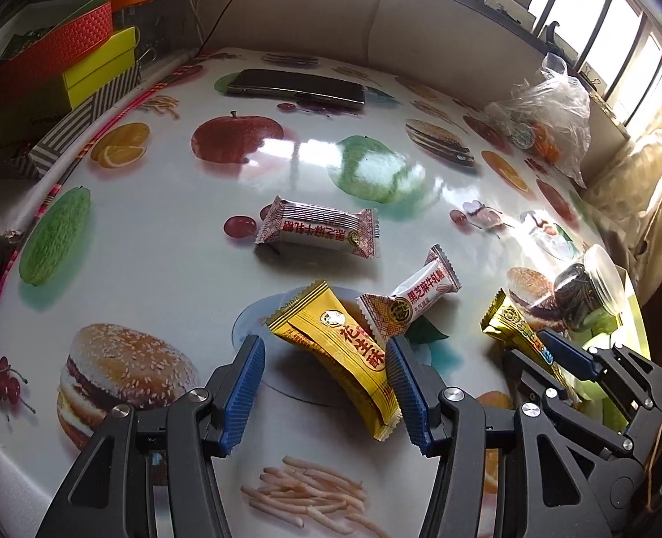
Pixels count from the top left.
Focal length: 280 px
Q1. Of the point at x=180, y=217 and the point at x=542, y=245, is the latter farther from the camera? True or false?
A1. true

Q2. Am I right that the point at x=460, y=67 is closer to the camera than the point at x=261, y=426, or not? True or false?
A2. false

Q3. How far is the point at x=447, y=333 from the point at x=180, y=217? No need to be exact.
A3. 19 cm

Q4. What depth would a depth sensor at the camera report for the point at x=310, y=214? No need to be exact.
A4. 16 cm

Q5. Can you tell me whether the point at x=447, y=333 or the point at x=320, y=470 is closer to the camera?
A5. the point at x=320, y=470

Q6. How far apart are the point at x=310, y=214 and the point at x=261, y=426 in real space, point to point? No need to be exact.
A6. 12 cm

